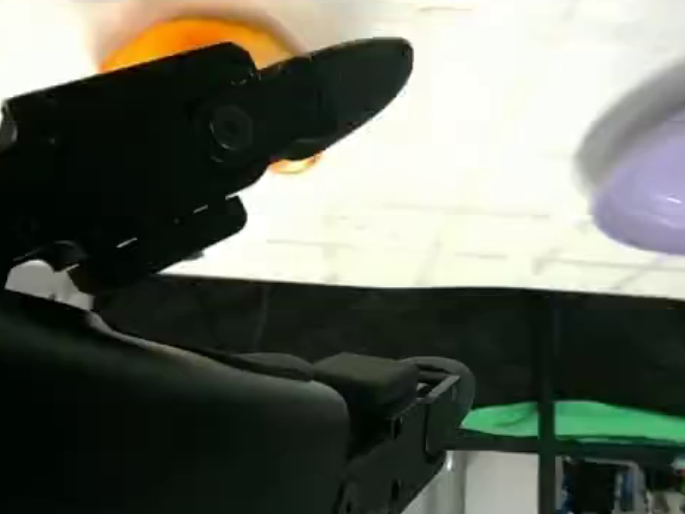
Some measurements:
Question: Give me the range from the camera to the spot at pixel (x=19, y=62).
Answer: about 26.5cm

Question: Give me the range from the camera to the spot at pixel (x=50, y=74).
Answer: about 27.1cm

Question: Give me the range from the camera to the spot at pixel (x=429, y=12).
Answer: about 21.8cm

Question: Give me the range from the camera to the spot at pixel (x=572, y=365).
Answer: about 84.2cm

